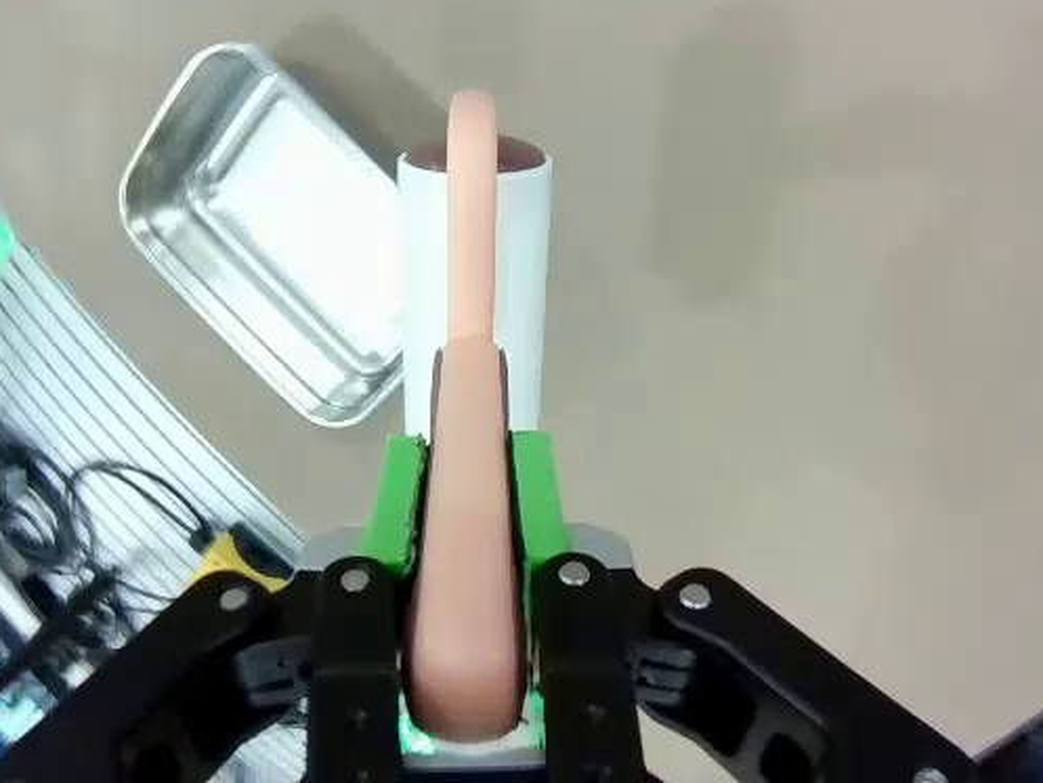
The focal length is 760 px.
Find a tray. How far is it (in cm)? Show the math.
Position in the image: (252, 200)
Edges: (202, 314), (362, 154)
Size in the image = √((362 − 202)² + (314 − 154)²) = 226 px
Real size ≈ 12.2 cm
Distance = focal length × real size / size in the image = 760 × 12.2 / 226 = 41.0 cm
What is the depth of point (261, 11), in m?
0.393
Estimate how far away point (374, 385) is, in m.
0.413
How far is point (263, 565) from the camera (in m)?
0.667
